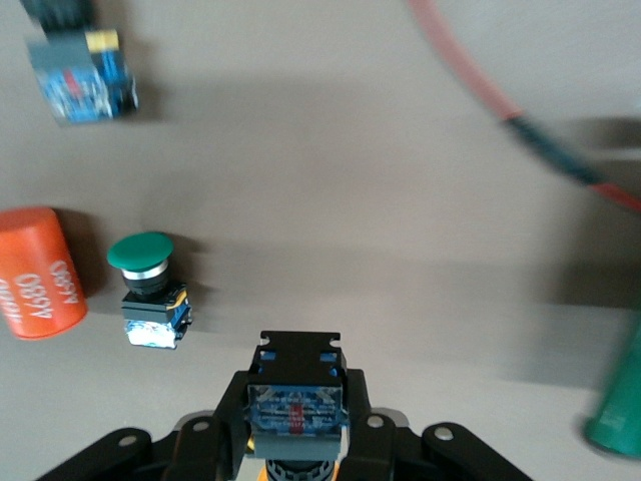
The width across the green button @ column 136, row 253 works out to 3.9 cm.
